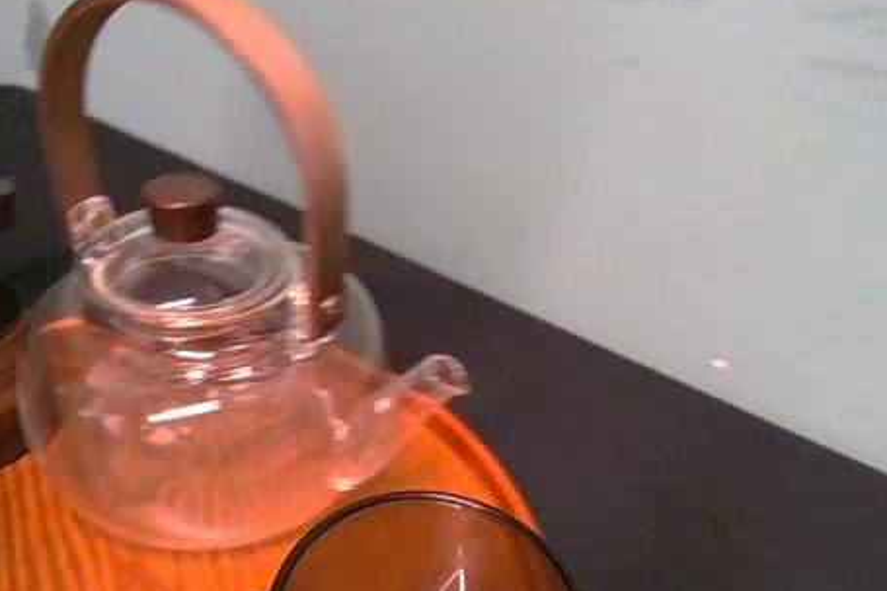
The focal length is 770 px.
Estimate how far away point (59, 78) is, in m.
0.263
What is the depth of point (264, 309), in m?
0.265
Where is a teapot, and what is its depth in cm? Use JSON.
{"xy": [205, 391], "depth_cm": 26.0}
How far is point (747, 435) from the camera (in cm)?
37.3
